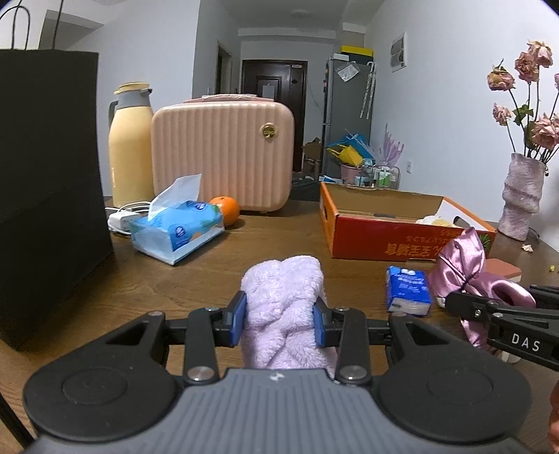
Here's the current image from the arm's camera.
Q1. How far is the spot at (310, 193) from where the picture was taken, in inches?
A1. It's roughly 51.8 inches from the lens.

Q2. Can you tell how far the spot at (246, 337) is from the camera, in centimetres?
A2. About 12.7 centimetres.

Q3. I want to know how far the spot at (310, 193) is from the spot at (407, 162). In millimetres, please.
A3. Close to 1040 millimetres.

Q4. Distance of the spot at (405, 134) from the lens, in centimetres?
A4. Maybe 184.2 centimetres.

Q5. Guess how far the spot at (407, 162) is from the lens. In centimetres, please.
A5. 181.6 centimetres from the camera.

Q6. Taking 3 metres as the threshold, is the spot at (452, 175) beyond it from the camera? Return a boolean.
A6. False

